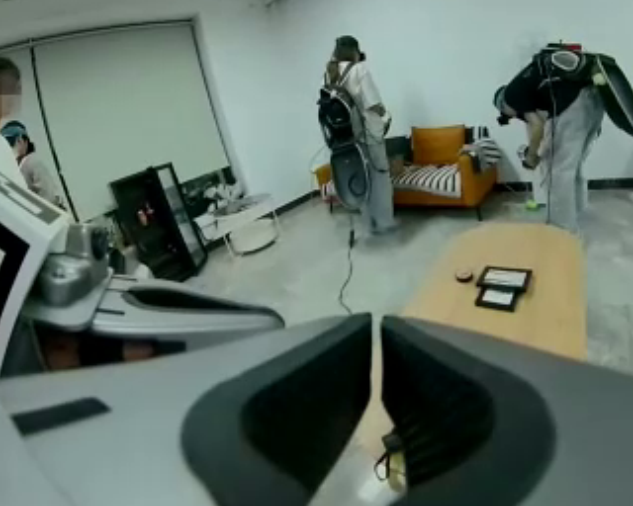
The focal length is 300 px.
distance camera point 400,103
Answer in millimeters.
2426 millimeters
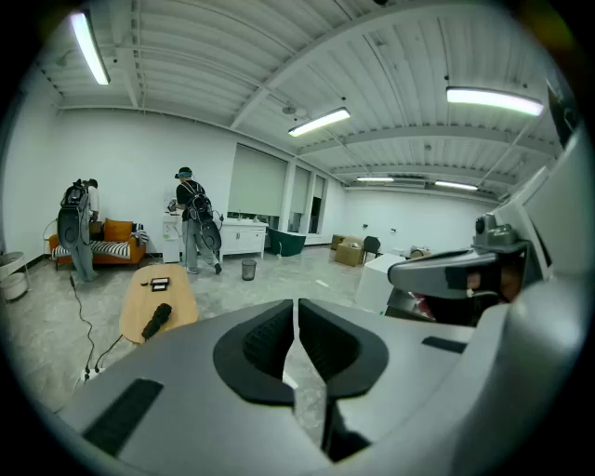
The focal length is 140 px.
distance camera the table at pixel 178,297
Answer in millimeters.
734 millimeters
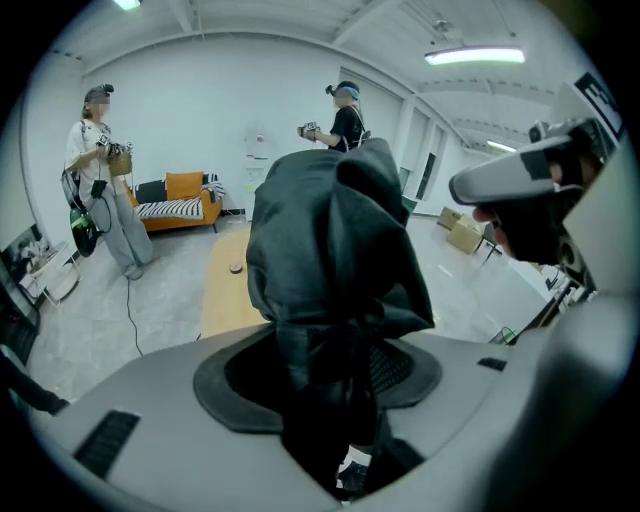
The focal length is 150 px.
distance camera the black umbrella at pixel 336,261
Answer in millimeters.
65 millimeters
